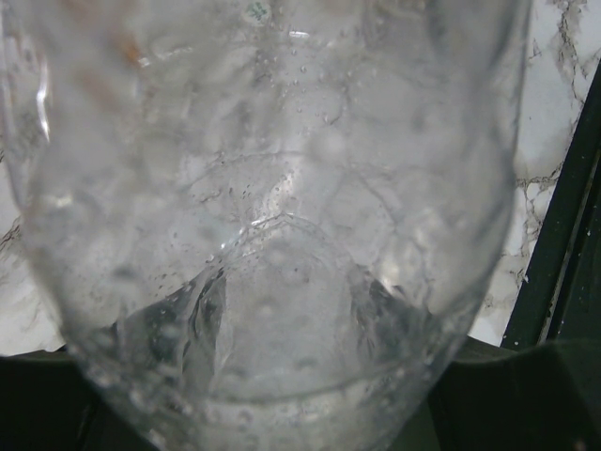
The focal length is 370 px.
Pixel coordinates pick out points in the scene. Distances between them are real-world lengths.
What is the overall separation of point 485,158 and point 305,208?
0.160m

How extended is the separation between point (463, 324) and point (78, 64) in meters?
0.355

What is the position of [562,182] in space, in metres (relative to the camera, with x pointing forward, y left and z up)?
(0.312, -0.223, 0.041)

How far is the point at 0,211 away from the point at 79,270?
2.54 inches

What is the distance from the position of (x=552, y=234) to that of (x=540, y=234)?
0.039 ft

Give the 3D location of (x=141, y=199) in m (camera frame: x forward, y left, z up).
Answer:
(0.272, 0.120, 0.022)

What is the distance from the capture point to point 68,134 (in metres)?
0.276

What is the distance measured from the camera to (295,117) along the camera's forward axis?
29.8 cm

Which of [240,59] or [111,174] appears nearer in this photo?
[111,174]

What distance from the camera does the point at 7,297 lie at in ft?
0.766

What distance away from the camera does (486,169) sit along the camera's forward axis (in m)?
0.302

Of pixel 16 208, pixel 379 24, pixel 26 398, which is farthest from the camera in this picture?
pixel 379 24

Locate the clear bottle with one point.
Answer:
[282,235]

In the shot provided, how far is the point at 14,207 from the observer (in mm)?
249

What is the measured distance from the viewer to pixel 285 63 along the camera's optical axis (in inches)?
12.20

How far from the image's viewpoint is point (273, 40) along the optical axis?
0.312 metres

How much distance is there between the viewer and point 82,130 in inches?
10.94

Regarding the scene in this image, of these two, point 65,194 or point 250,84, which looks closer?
point 65,194
